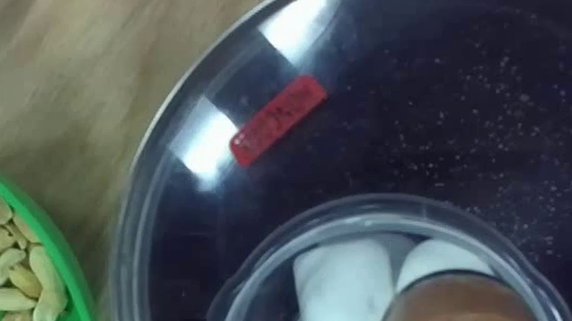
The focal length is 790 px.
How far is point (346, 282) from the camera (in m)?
0.189
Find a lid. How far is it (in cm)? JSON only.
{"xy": [500, 75], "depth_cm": 16.2}
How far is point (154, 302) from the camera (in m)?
0.189
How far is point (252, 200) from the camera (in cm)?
18.2
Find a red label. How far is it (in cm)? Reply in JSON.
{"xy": [298, 100], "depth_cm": 17.1}
